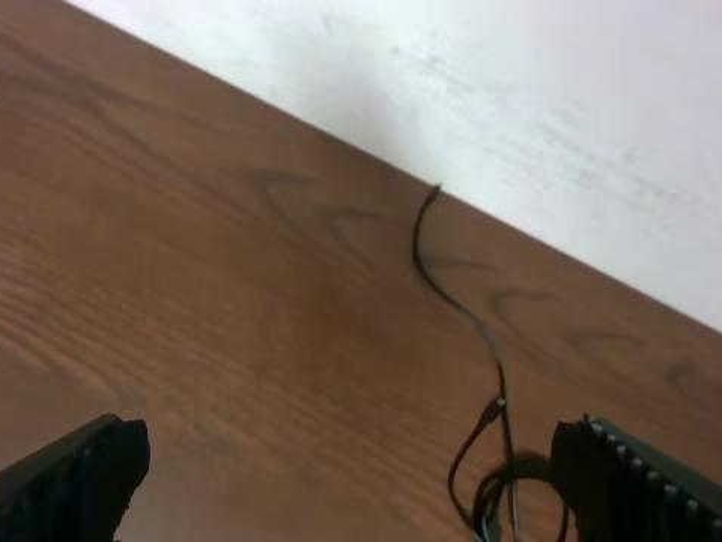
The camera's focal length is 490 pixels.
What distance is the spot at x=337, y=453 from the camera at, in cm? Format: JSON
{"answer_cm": 43.4}
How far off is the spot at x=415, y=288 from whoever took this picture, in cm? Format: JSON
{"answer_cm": 52.4}
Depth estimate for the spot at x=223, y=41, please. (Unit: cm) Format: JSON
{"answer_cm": 51.1}
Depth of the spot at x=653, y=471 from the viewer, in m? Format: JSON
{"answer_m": 0.073}
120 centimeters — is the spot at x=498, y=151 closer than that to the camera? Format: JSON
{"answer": true}
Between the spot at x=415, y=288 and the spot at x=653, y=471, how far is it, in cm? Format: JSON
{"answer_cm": 45.1}
